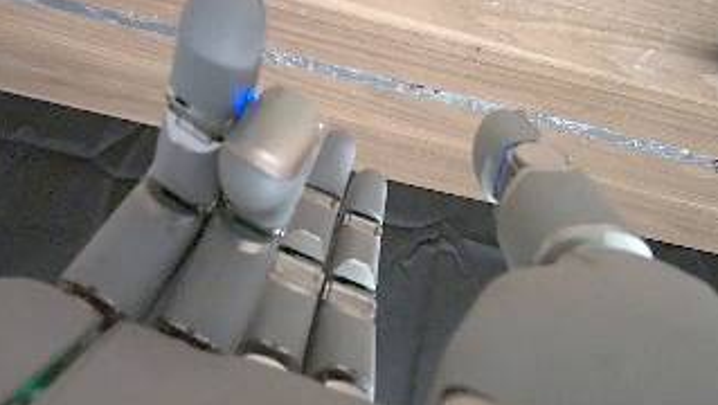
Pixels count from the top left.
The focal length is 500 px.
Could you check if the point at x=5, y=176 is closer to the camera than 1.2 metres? yes
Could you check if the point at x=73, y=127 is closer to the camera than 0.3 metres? no
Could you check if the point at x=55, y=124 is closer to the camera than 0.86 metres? yes
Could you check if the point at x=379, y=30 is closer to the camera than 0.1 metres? no
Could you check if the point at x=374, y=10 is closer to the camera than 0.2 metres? no
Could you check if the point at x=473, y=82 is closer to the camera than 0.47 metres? yes
